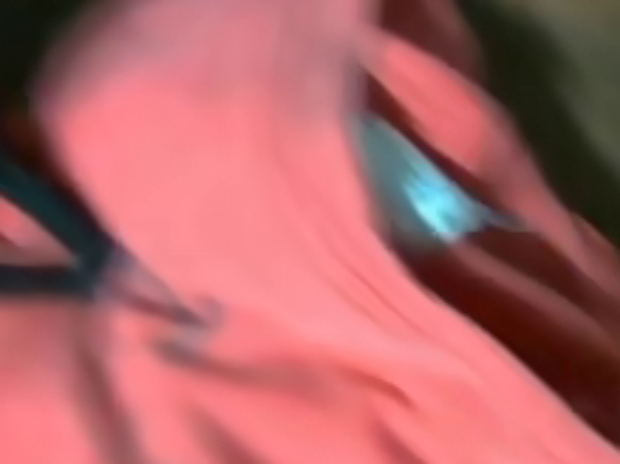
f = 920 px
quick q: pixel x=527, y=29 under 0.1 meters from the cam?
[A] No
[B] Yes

[A] No

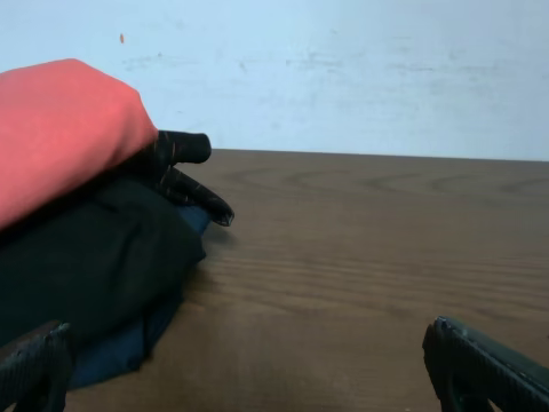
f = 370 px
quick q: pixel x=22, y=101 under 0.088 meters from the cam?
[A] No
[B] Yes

[A] No

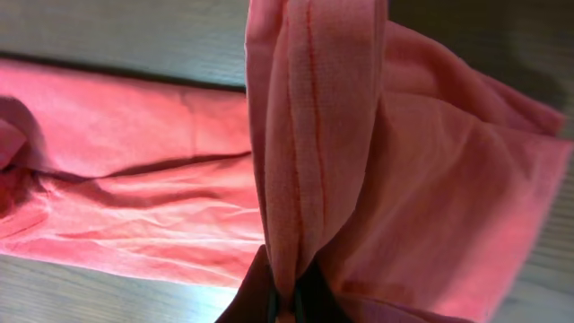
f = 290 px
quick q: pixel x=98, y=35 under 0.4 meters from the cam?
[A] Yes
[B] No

[A] Yes

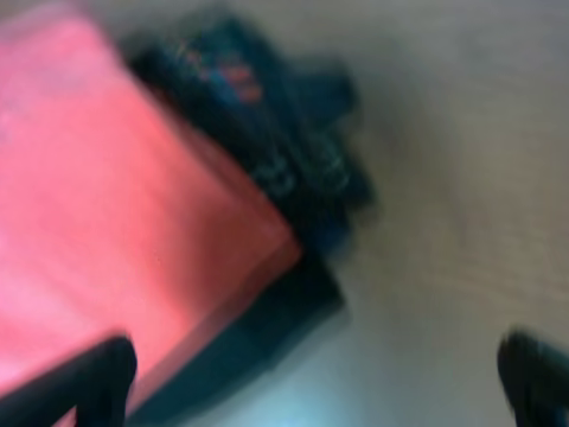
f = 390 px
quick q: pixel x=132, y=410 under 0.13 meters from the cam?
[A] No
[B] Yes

[A] No

